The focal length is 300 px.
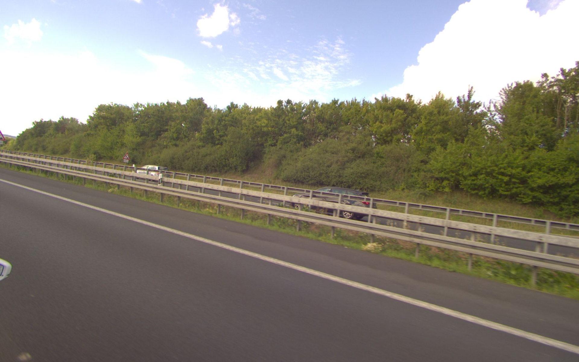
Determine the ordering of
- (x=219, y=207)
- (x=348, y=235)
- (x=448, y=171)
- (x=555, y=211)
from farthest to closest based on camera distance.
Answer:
(x=448, y=171)
(x=555, y=211)
(x=219, y=207)
(x=348, y=235)

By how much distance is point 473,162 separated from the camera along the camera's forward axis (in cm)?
2542

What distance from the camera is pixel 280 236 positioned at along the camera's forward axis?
908 cm

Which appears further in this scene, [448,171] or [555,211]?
[448,171]

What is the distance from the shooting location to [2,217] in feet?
22.2

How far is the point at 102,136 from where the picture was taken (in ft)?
189

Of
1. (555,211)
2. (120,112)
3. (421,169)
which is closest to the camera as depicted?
(555,211)

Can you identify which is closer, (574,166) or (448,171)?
(574,166)

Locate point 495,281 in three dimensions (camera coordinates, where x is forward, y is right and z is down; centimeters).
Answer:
(677, 466, 202)

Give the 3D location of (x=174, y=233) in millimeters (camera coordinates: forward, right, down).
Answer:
(7369, -2872, 1067)

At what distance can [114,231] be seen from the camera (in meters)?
6.71

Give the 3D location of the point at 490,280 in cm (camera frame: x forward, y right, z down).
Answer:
(684, 459, 201)

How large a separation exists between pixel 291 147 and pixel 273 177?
471cm

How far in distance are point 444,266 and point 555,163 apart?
21.3 metres

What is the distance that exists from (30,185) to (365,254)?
1542cm

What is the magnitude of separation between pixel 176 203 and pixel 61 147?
7550 centimetres

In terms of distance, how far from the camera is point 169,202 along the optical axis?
15.5 metres

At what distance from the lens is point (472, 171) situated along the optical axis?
25.6 m

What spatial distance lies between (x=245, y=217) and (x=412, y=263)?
7.95 metres

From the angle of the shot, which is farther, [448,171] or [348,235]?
[448,171]

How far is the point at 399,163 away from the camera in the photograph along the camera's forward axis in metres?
30.7

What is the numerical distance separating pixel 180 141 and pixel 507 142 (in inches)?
1730

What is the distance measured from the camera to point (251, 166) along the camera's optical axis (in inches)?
1602
